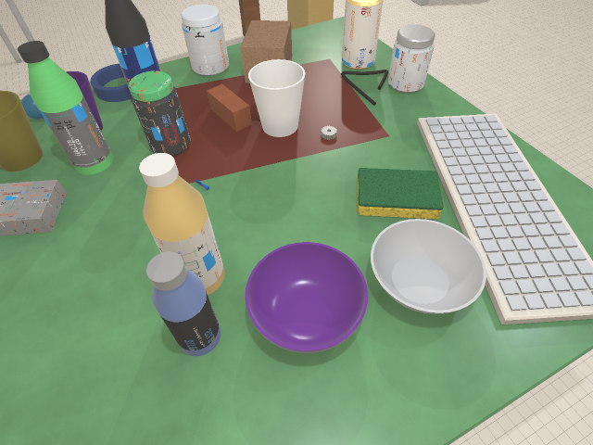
Q: depth of the bottle seen at [65, 110]
A: 20.2 inches
Q: Measure how far the bottle seen at [65, 110] and the jar seen at [410, 57] are from each other.
A: 20.9 inches
Q: I want to know how far the keyboard seen at [510, 222] is from the camera.
A: 19.4 inches
Q: Depth reading at the jar seen at [410, 57]?
A: 25.9 inches
Q: Measure how far the surface at [244, 441] and the keyboard seen at [510, 222] are from each other.
A: 15.7 inches
Q: Report the depth value at the surface at [110, 116].
A: 27.2 inches
Q: For the surface at [542, 143] and the surface at [244, 441], how much farther from the camera is the first?
A: 48.5 inches
Q: Which one is closer to the lens, the surface at [473, 141] or the surface at [55, 33], in this image?
A: the surface at [473, 141]
